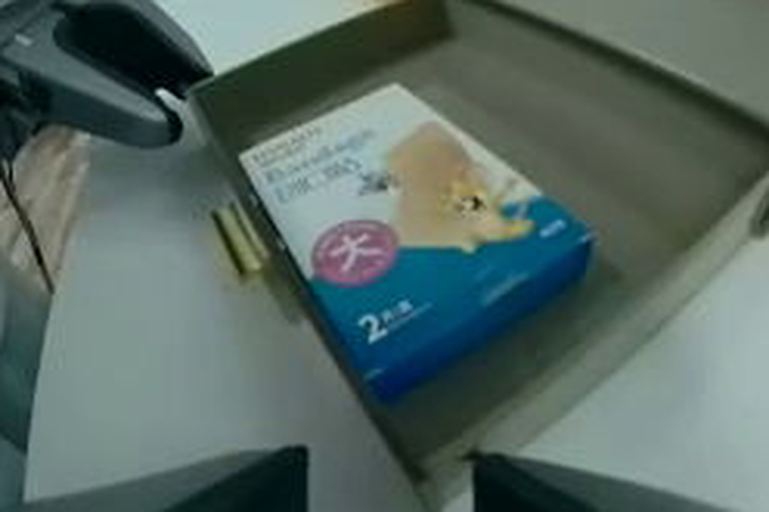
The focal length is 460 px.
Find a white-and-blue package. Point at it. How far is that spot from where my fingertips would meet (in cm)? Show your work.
Where the fingertips would meet: pixel (369, 439), depth ≈ 10.7 cm
White-and-blue package: pixel (426, 246), depth ≈ 14.4 cm
Forward = object depth - fingertip depth = 14.4 - 10.7 = 3.7 cm
Right of the fingertips ≈ 1.6 cm
Down from the fingertips ≈ -4.5 cm
Total distance = √(forward² + right² + down²) = √(3.7² + 1.6² + (-4.5)²) = 6.0 cm
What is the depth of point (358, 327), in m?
0.139
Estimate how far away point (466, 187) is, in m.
0.153
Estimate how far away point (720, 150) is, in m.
0.158
